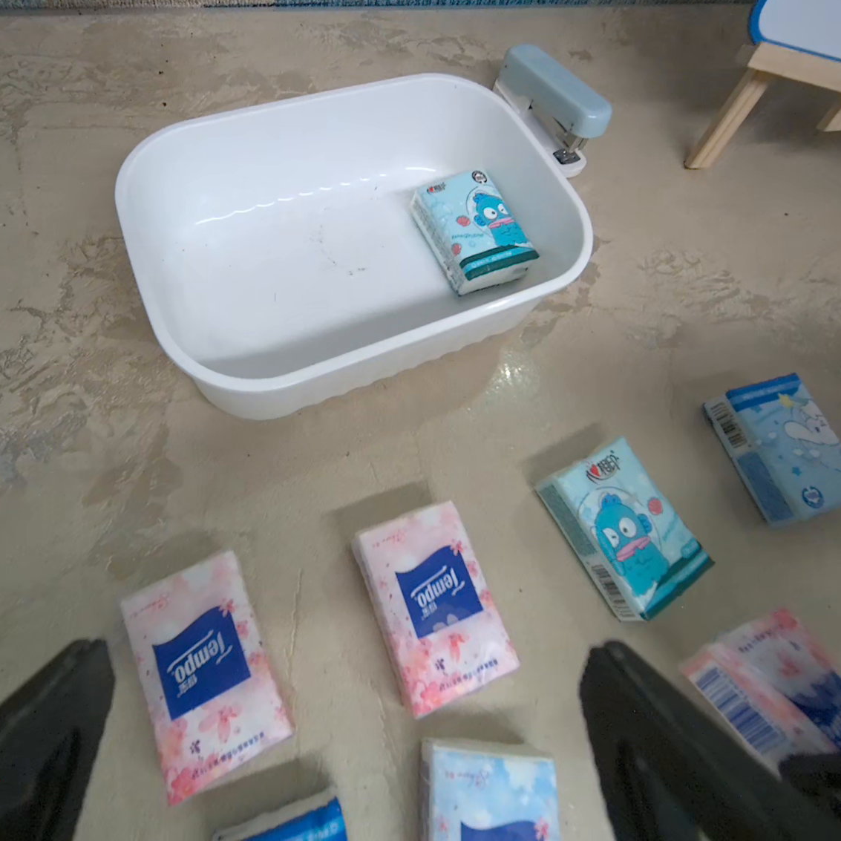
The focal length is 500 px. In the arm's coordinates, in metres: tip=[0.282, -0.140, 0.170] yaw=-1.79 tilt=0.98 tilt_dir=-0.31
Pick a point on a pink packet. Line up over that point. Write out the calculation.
Pink packet: pixel (203, 666)
Going straight down, the gripper lands at: (308, 671)
Gap right in the picture ≈ -0.043 m
Gap up in the picture ≈ 0.002 m
Picture right, in the arm's axes = (cos(yaw), sin(yaw)) = (cos(-1.79), sin(-1.79)) = (-0.217, -0.976)
Picture up, in the arm's axes = (-sin(yaw), cos(yaw)) = (0.976, -0.217)
Move = gap right × picture right + gap up × picture up = -0.043 × (-0.217, -0.976) + 0.002 × (0.976, -0.217) = (0.011, 0.042) m
New position = tip + move = (0.282, -0.140) + (0.011, 0.042) = (0.293, -0.098) m
Length of the move = √(0.011² + 0.042²) = 0.043 m
Lined up already (within 0.02 m)? 0.043 ≥ 0.02, so no
